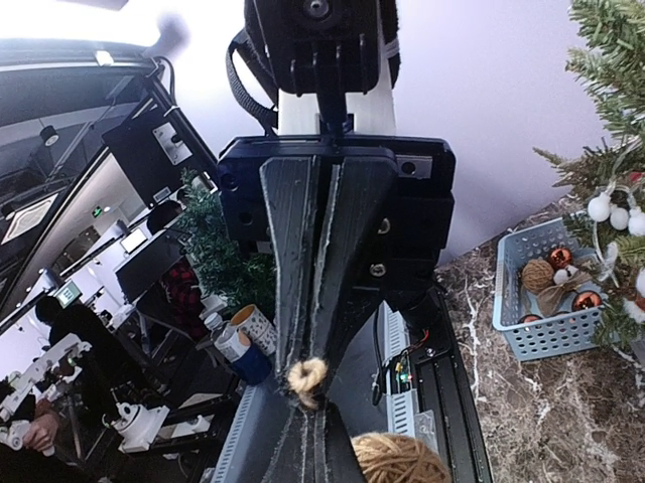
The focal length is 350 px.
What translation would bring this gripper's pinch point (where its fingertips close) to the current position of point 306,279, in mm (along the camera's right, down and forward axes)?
(-2, -41, 5)

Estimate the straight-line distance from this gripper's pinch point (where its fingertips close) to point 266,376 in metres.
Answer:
0.72

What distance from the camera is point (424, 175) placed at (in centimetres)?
13.9

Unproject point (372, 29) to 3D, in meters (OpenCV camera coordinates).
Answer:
(0.017, -0.062, 0.087)

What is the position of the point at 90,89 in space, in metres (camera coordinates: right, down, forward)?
(-2.439, -1.674, 2.972)

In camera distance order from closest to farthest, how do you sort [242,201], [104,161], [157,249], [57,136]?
[242,201]
[157,249]
[57,136]
[104,161]

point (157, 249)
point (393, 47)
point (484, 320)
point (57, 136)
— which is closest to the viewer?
point (393, 47)

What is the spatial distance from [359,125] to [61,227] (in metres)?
5.70

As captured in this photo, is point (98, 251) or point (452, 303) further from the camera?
point (98, 251)

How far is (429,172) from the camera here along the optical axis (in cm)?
13.8

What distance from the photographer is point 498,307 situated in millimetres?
402

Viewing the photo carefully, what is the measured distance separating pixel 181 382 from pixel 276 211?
3062 mm

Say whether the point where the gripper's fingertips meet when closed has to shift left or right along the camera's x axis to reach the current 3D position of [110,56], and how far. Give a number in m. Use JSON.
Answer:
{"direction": "left", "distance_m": 0.366}

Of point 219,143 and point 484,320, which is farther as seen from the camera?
point 219,143

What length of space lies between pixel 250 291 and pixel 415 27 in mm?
682

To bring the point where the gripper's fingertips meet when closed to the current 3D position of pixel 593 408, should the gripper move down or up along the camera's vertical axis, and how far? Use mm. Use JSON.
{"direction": "down", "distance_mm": 136}

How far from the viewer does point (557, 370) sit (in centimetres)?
34.3

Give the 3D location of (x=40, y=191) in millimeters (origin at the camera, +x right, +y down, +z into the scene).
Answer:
(-3594, -666, 3539)

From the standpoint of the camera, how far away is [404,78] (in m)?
0.62

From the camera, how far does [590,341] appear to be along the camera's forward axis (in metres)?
0.32

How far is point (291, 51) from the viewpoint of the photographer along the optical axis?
0.10 metres

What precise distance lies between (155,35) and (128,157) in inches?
11.86

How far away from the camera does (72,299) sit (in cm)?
280.1

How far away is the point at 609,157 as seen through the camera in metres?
0.15

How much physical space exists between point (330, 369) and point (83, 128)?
4817mm

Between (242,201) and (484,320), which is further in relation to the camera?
(484,320)

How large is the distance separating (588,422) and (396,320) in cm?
42.3
